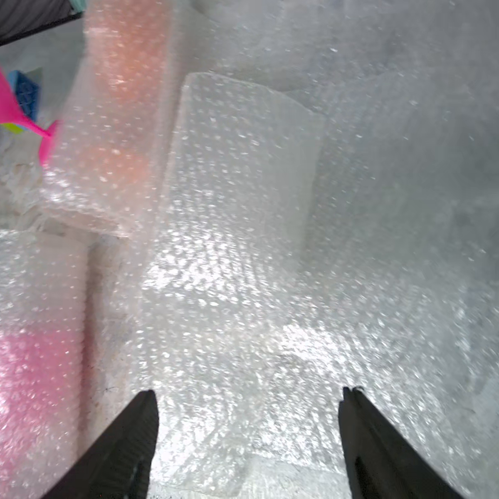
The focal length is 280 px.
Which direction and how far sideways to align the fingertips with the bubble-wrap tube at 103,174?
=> Left by 11.5 cm.
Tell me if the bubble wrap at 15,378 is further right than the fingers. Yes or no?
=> No.
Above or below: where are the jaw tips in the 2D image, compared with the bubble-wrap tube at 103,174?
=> Below.
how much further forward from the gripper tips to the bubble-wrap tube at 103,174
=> 17.0 cm.
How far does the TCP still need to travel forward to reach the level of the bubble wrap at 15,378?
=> 9.8 cm.
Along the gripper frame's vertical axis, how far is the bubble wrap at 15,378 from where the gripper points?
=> Down by 10.6 cm.
